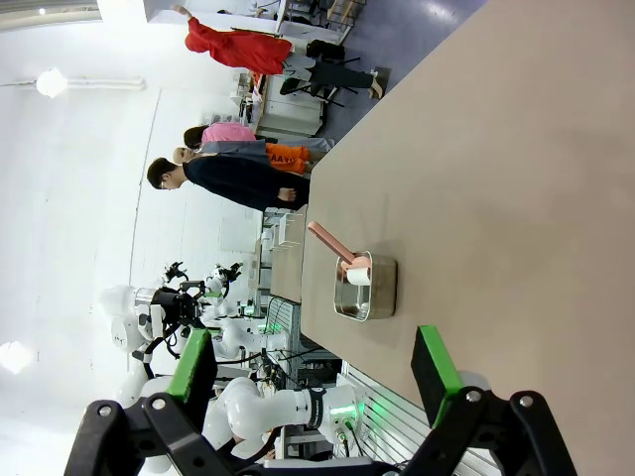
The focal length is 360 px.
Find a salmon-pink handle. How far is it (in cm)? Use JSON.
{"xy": [316, 228], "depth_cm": 68.1}
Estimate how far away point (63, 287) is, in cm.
416.9
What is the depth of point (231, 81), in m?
4.95
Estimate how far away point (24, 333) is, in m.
3.86
